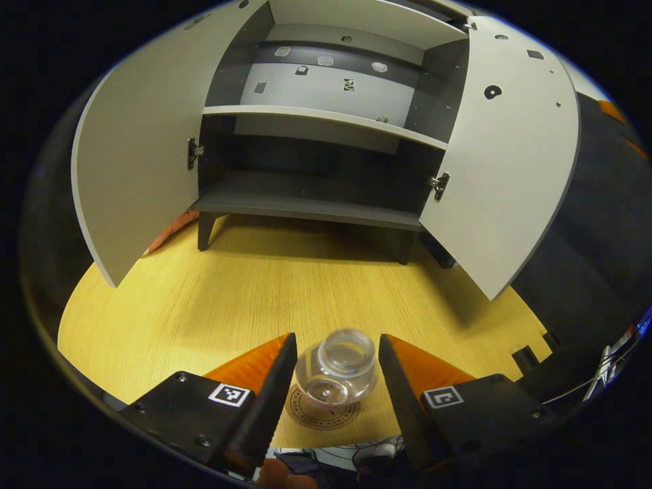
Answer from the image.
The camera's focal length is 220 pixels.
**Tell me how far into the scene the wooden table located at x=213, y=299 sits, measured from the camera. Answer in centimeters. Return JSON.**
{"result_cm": 30.7}

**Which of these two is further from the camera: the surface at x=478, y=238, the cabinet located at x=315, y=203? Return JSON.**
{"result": "cabinet located at x=315, y=203"}

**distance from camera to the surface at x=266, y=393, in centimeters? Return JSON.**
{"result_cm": 7.5}

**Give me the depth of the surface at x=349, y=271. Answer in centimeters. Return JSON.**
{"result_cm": 40.8}

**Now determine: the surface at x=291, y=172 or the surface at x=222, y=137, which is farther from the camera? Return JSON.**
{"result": "surface at x=291, y=172"}

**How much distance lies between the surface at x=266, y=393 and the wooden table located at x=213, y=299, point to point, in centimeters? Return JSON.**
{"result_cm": 27.9}

